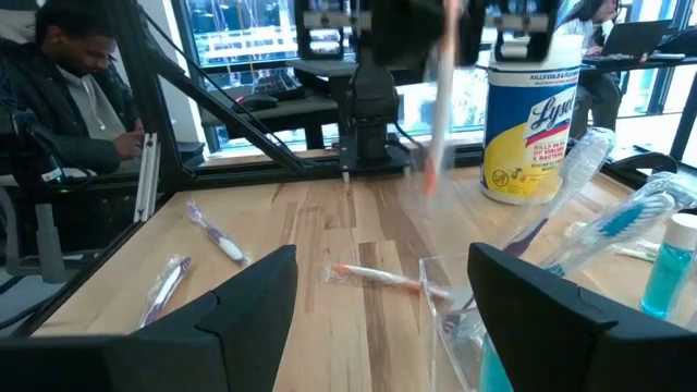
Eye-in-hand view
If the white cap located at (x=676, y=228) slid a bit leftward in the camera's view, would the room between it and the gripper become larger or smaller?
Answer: Smaller
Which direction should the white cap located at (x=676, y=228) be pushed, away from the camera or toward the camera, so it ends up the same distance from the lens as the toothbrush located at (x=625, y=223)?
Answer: Toward the camera
